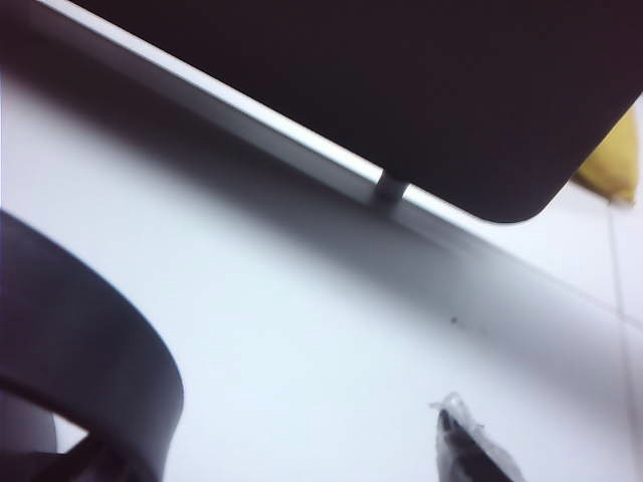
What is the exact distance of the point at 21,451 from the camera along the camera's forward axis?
0.17m

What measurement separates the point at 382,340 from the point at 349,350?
0.077 feet

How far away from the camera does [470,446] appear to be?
0.08 metres

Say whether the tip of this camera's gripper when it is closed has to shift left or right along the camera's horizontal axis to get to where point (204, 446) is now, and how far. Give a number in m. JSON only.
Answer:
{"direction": "left", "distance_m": 0.045}

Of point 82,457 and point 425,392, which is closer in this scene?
point 82,457

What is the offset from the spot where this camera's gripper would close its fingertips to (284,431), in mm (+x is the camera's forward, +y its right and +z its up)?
(119, -11, -53)

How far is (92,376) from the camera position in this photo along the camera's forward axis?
0.08 m

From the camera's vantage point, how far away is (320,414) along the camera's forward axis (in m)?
0.23

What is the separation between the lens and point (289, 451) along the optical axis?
0.21m

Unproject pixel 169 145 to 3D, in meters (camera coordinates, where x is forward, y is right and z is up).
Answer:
(0.340, -0.117, 0.070)

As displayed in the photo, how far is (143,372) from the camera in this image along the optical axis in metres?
0.09

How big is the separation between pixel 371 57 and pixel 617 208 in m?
0.34

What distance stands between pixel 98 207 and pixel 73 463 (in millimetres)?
228

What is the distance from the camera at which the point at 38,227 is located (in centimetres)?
25.5

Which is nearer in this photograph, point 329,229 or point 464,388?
point 464,388

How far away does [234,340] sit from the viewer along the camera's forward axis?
24.1 cm

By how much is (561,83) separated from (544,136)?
1.29 inches

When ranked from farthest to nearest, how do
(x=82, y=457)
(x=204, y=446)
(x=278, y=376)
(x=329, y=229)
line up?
(x=329, y=229) → (x=278, y=376) → (x=204, y=446) → (x=82, y=457)

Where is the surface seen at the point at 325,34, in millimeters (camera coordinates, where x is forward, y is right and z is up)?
(305, -2, 136)

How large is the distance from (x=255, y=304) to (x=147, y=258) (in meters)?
0.07

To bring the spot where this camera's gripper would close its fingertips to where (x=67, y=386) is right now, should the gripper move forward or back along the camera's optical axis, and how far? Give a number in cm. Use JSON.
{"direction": "back", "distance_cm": 1.9}

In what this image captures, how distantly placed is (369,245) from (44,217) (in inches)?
7.97

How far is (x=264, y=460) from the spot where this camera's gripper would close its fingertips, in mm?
125

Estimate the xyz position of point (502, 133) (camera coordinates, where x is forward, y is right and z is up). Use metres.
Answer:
(0.294, 0.112, 0.068)

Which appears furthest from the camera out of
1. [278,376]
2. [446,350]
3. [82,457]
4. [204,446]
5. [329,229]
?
[329,229]

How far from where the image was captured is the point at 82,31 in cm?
41.6

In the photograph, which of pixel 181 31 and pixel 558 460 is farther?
pixel 181 31
